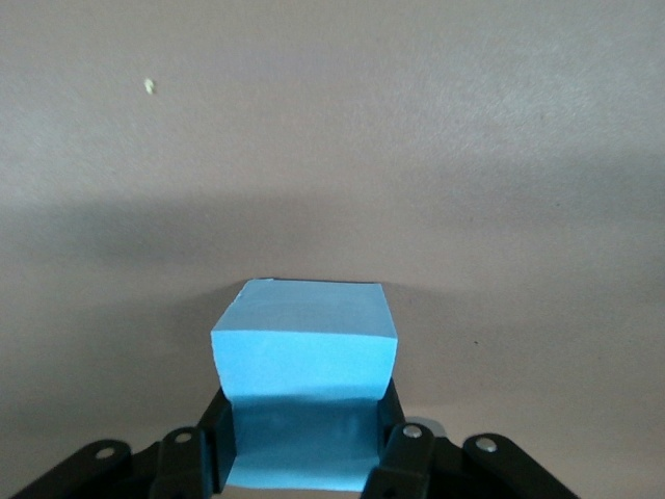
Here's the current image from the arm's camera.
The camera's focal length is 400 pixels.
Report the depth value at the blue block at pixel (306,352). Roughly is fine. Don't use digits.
Thirteen centimetres
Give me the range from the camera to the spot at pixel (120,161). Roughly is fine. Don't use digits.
Eighteen centimetres
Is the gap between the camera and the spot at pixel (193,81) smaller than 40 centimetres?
Yes
